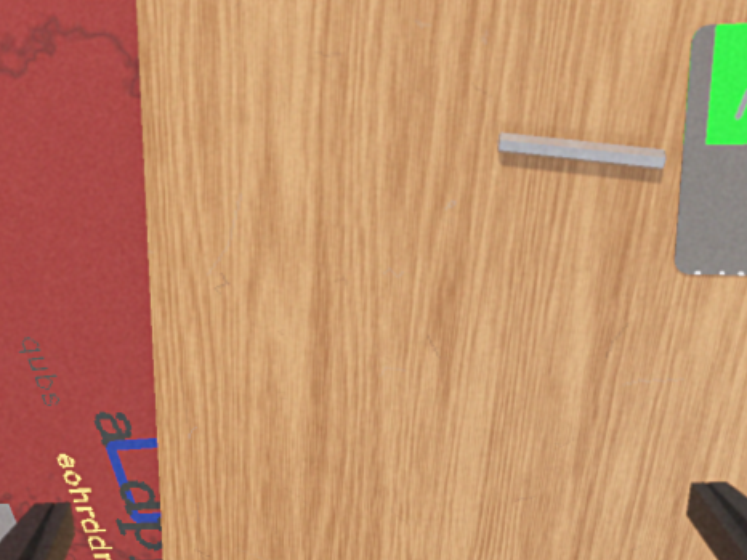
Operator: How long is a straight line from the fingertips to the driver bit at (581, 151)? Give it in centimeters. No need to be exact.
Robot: 9 cm
